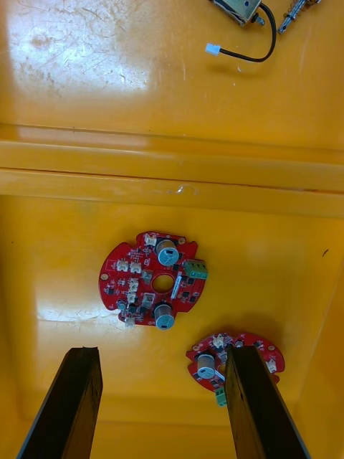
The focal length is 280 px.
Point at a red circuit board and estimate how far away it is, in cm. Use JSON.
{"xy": [114, 287], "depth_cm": 23.6}
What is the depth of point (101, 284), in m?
0.234
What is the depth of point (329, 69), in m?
0.196
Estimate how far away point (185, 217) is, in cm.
23.0
